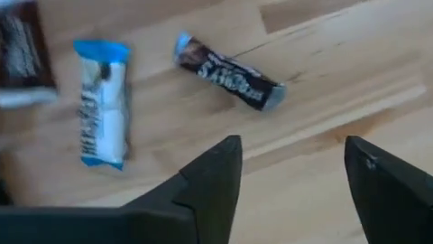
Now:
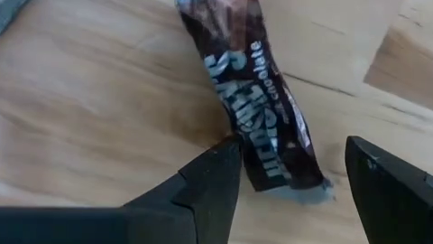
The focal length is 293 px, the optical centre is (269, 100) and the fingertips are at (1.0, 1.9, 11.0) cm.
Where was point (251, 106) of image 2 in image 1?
[228, 77]
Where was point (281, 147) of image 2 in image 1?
[252, 84]
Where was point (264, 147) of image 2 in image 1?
[247, 90]
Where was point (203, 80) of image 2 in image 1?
[205, 84]
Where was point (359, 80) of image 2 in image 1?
[265, 35]
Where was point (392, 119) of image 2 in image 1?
[295, 37]
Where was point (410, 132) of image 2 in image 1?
[307, 37]
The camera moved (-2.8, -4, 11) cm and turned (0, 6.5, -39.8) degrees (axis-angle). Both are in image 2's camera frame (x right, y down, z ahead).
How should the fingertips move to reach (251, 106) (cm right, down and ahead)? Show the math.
In image 1: (228, 77)
Lens distortion: small
Corrected for the turn = (228, 77) rotated by (0, -6.5, 39.8) degrees = (221, 44)
Disparity in y = 44 - 106 = -62 px
Pixels from centre = 44 - 100 = -56 px
Depth = (focal length · move down - pixels from centre · move ahead) / disparity = (293 · (-4) - (-56) · 11) / (-62) = (-1172 - (-616)) / (-62) = -556 / (-62) = 9.0 cm
Right of the camera = (x - centre x) · depth / focal length = (251 - 269) · 9.0 / 293 = -0.6 cm
Down from the camera = (y - centre y) · depth / focal length = (106 - 100) · 9.0 / 293 = 0.2 cm
From the fingertips = (right, down, depth) - fingertips = (-0.6, 0.2, 9.0) - (1.0, 1.9, 11.0) = (-1.6, -1.7, -2.0) cm
Would the fingertips close on that exact spot? no
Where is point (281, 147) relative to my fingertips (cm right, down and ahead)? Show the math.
In image 1: (252, 84)
Lens distortion: small
Corrected for the turn = (252, 84) rotated by (0, -6.5, 39.8) degrees = (235, 65)
Disparity in y = 65 - 147 = -82 px
Pixels from centre = 65 - 100 = -35 px
Depth = (focal length · move down - pixels from centre · move ahead) / disparity = (293 · (-4) - (-35) · 11) / (-82) = (-1172 - (-385)) / (-82) = -787 / (-82) = 9.6 cm
Right of the camera = (x - centre x) · depth / focal length = (281 - 269) · 9.6 / 293 = 0.4 cm
Down from the camera = (y - centre y) · depth / focal length = (147 - 100) · 9.6 / 293 = 1.5 cm
From the fingertips = (right, down, depth) - fingertips = (0.4, 1.5, 9.6) - (1.0, 1.9, 11.0) = (-0.6, -0.4, -1.4) cm
Would the fingertips close on that exact spot? yes
